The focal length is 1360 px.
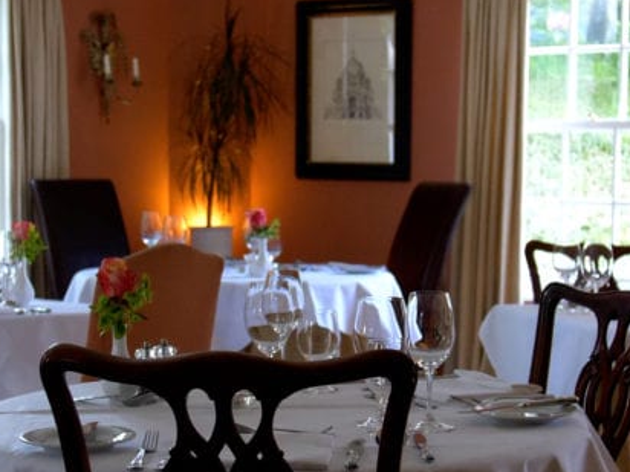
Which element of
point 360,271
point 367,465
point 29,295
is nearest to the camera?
point 367,465

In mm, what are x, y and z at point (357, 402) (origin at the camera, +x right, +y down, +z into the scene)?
(87, 344, 2796)

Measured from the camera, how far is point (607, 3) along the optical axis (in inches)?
270

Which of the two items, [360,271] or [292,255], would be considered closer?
[360,271]

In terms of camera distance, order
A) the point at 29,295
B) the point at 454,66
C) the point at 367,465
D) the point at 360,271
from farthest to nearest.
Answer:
the point at 454,66, the point at 360,271, the point at 29,295, the point at 367,465

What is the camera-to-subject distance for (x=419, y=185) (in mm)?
6746

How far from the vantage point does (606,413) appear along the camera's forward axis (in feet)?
9.58

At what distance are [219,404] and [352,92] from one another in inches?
221

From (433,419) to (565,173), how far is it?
15.3ft

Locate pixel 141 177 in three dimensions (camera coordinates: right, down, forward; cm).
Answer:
(-95, -32, 745)

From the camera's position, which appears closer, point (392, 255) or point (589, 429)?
point (589, 429)

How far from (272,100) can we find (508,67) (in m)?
1.44

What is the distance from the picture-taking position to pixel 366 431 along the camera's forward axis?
248cm

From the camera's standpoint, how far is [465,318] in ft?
22.9

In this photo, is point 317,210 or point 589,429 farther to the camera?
point 317,210

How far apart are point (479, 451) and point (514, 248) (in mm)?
4634

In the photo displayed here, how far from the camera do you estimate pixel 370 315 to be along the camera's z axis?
2492mm

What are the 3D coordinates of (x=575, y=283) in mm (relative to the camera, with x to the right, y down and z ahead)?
(890, 163, 4661)

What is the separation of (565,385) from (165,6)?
402cm

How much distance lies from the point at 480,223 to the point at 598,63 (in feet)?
3.27

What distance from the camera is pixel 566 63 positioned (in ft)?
22.9

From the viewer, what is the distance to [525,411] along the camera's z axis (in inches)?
100

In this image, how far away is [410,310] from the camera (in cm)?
249
